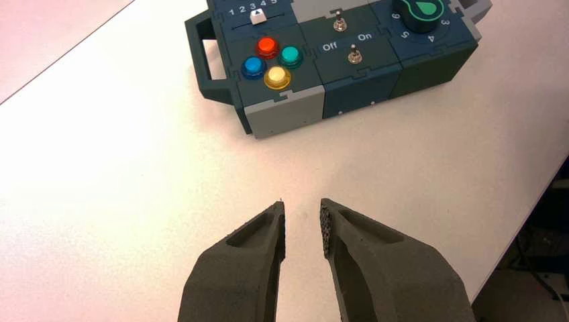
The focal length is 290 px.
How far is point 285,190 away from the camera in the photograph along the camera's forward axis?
1.315 feet

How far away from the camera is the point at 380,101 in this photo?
0.419 meters

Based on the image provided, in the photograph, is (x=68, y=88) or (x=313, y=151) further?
(x=68, y=88)

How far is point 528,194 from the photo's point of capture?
37.8 centimetres

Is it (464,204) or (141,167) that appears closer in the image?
(464,204)

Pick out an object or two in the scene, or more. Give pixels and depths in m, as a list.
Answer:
- green knob (419, 12): 0.352 m
- bottom slider (259, 17): 0.384 m

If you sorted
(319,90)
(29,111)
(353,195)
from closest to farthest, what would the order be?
(319,90), (353,195), (29,111)

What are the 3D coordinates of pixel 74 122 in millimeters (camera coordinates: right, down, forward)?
(-332, -65, 457)

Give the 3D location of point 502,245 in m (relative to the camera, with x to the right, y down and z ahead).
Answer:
(0.275, 0.103, 0.361)

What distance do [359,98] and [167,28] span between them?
360 mm

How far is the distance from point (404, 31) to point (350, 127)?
0.140m

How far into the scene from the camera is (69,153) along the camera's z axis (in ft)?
1.439

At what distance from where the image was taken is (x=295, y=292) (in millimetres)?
358

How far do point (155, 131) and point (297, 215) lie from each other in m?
0.250

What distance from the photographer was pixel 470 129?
411 mm

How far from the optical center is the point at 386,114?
42.7 centimetres

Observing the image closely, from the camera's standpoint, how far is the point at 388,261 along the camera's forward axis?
0.253 feet

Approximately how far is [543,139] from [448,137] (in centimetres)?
12.8
